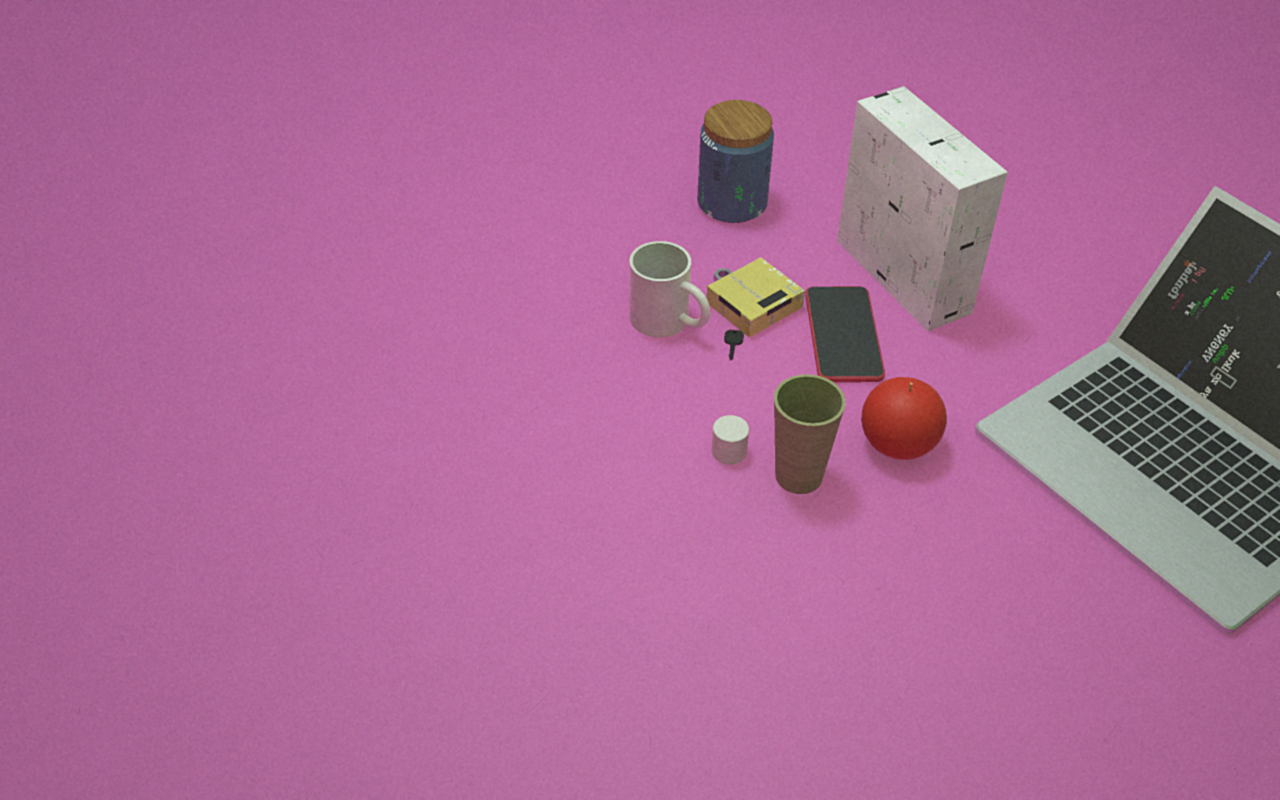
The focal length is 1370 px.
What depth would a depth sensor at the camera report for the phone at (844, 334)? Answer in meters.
~1.47 meters

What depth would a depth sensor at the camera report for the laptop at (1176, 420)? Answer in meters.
~1.38 meters

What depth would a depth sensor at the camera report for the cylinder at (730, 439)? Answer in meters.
~1.33 meters

